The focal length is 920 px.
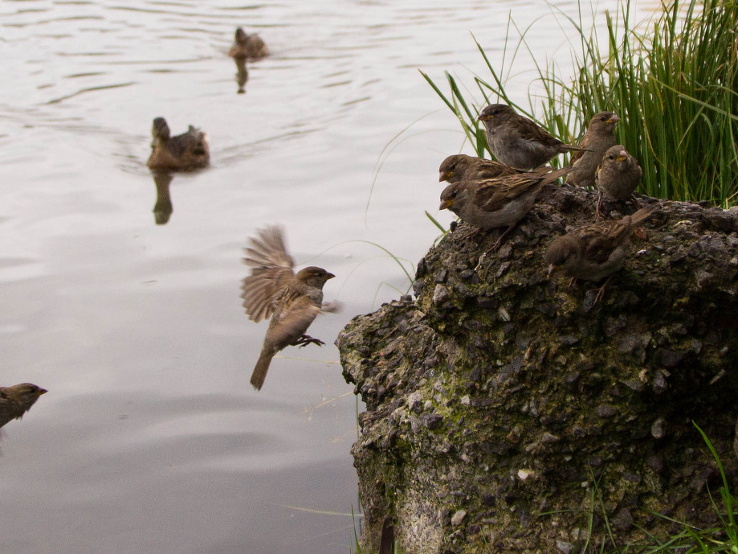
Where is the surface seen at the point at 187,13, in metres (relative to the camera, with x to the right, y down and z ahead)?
(-3.18, -4.62, 16.08)

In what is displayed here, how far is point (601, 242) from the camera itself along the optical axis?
360 cm

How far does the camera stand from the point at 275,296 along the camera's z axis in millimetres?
6421

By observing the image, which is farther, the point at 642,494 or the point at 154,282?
the point at 154,282

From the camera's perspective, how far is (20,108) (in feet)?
38.0

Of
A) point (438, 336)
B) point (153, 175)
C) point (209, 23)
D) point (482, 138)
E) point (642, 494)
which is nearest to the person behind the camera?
point (642, 494)

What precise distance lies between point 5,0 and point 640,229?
51.5 ft

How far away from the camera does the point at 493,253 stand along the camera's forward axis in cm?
400

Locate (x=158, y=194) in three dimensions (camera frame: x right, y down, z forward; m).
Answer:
(-2.23, -0.88, 9.73)

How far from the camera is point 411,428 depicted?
4.21 m

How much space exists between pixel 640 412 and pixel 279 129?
8.06 meters

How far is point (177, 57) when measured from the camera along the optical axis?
14.1 m

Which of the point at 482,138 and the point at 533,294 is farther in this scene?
the point at 482,138

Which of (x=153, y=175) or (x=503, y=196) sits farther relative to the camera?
(x=153, y=175)

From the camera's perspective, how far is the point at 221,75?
13.5 meters

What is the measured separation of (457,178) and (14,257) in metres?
4.86

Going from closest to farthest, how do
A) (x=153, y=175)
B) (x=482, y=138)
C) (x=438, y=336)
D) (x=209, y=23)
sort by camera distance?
(x=438, y=336) → (x=482, y=138) → (x=153, y=175) → (x=209, y=23)

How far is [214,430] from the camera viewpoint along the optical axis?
19.5 ft

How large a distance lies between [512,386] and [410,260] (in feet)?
12.3

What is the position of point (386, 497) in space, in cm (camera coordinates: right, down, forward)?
(9, 107, 447)

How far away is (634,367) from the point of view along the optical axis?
378cm

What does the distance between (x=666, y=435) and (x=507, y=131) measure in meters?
2.08

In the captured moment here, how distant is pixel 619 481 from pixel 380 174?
598 cm
